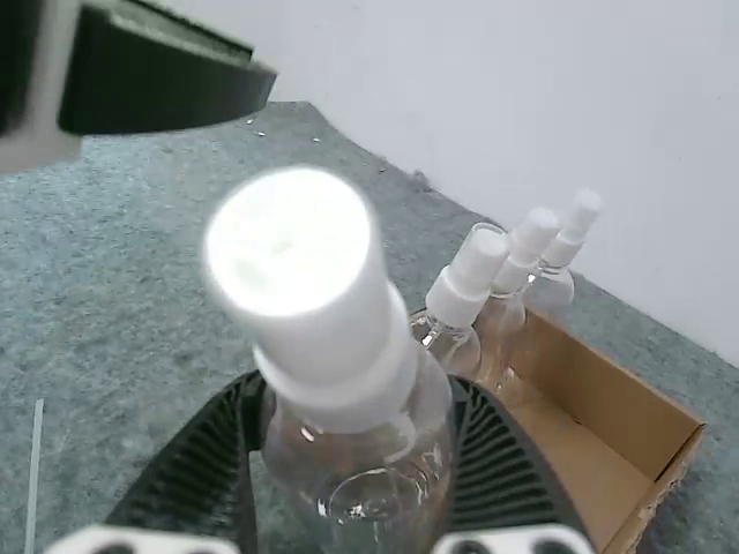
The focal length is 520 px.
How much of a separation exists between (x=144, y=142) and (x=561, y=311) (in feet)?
1.53

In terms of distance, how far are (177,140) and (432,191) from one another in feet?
0.96

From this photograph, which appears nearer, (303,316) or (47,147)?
(303,316)

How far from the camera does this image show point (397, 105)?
0.62 m

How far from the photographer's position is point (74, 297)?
13.70 inches

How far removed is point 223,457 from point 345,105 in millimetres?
642

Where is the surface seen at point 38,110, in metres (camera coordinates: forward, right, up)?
(0.095, -0.063, 0.031)

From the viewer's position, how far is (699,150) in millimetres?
408

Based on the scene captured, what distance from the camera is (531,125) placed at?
503 mm

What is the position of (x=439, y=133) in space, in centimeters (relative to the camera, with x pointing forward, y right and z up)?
(58.3, 6.6, 16.2)

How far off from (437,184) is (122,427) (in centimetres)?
42.8

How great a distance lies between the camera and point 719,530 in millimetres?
289

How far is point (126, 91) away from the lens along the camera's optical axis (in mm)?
106

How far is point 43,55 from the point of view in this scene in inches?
3.57

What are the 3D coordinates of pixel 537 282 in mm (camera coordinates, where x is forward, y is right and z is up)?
(296, 90, -3)

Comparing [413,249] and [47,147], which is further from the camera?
[413,249]

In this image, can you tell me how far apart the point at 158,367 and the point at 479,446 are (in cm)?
26.3

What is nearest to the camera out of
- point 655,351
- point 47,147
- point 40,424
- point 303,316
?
point 303,316

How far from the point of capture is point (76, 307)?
1.119 feet

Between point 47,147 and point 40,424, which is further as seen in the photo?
point 40,424

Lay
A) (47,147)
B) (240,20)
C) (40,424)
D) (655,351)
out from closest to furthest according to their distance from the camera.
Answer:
(47,147), (40,424), (655,351), (240,20)

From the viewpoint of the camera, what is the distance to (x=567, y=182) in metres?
0.49

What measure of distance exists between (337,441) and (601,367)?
254 mm
